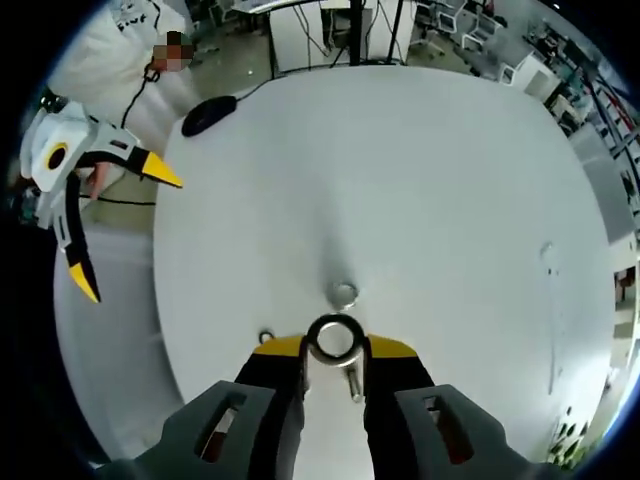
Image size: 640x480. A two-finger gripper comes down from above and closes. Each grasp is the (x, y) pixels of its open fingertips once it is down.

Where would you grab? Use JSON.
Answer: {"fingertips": [[344, 274], [344, 318]]}

